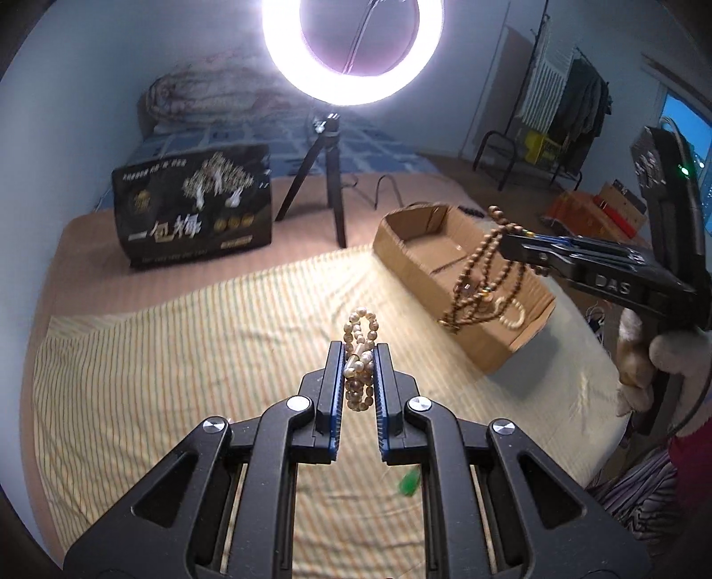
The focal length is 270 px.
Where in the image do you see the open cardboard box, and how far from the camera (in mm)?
(401, 250), 348 mm

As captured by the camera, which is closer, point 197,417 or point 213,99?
point 197,417

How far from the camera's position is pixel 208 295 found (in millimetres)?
311

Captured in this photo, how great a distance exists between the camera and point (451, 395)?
27.9cm

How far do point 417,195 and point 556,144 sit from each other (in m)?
2.120

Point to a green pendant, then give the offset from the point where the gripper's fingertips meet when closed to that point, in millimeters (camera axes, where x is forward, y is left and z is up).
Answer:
(410, 480), offset (77, -51, -155)

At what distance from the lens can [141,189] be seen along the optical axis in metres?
0.266

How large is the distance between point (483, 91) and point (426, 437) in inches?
94.44

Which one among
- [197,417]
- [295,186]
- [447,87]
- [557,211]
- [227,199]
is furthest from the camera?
[447,87]

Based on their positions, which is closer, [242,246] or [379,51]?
[379,51]

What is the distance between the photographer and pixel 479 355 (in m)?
0.298

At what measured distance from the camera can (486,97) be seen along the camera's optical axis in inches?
65.47

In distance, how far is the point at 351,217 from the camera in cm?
49.7

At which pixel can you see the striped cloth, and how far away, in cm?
(178, 348), 25.6 cm

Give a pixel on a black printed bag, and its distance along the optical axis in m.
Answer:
[196, 214], 0.318 m

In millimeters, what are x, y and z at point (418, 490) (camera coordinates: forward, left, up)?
(202, -60, -200)

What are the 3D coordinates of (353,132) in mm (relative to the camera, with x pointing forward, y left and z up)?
(946, 12, 568)

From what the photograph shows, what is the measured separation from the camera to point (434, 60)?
135.3 centimetres

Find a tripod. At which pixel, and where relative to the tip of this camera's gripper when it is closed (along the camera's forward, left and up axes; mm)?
(329, 178), offset (253, 39, 185)

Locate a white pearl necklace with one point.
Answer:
[359,330]

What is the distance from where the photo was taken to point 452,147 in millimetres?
1961

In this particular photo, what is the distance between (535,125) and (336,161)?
2.067 meters

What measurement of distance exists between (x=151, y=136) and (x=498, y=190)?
205.8 centimetres
